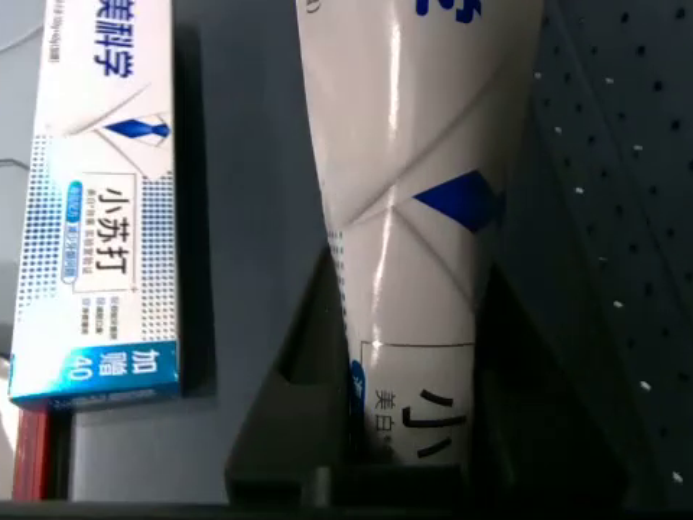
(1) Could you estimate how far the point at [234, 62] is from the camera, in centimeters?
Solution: 29.7 centimeters
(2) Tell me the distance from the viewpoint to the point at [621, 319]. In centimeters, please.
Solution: 27.9 centimeters
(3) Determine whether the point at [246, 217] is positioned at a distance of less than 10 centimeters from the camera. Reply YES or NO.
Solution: NO
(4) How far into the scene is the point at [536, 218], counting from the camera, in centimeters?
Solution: 31.2 centimeters
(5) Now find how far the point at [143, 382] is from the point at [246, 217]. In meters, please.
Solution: 0.102 meters
